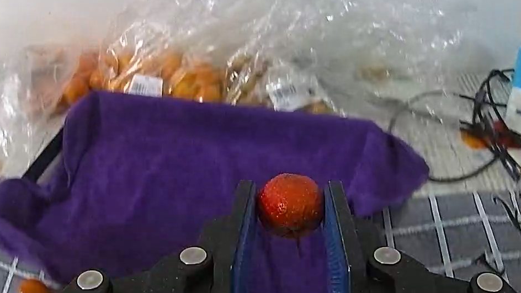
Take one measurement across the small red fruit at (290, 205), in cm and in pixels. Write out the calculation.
Physical span ≈ 2.2 cm
Edges: (287, 237), (294, 174)
Span in pixels = sqrt((294 - 287)^2 + (237 - 174)^2) = 63 px
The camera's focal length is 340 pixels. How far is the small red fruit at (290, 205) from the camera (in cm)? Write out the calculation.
Depth = focal length * physical span / span in pixels = 340 * 2.2 / 63 = 11.9 cm
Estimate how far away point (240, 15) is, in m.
0.395
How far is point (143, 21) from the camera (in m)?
0.393
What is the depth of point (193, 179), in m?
0.300
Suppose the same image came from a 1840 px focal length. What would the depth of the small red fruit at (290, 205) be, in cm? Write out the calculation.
Depth = focal length * physical span / span in pixels = 1840 * 2.2 / 63 = 64.3 cm
